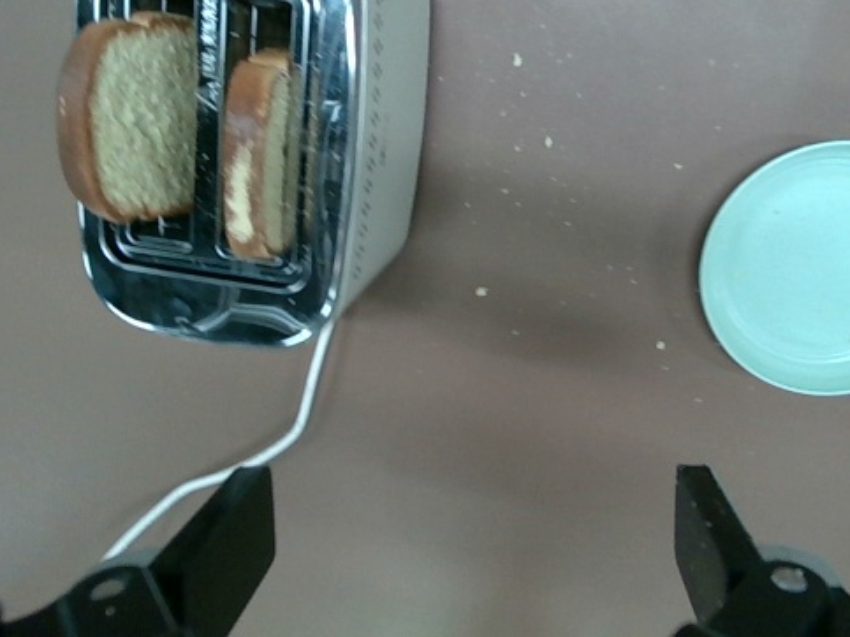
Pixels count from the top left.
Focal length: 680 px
| distance, fingertips to the mint-green plate near (835, 264) | 436 millimetres |
